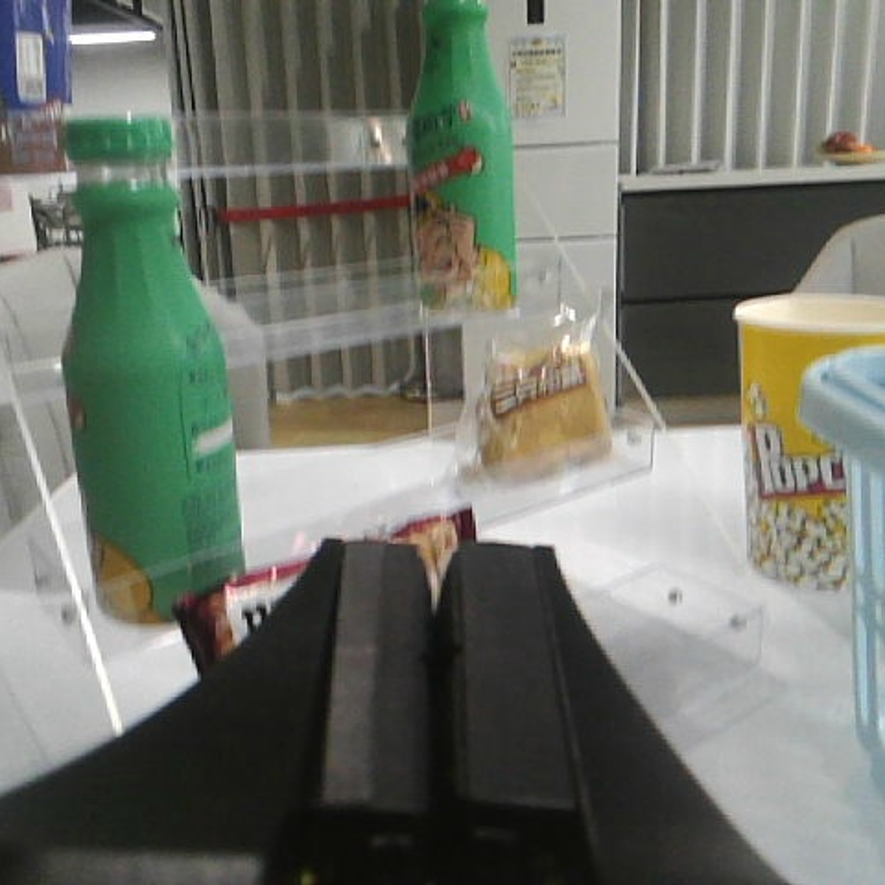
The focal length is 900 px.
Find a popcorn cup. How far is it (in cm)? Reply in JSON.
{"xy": [795, 487], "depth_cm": 58.5}
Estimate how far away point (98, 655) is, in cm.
34.4
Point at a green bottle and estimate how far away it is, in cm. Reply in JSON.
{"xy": [144, 351], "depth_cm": 36.0}
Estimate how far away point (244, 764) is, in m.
0.070
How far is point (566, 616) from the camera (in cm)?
9.7
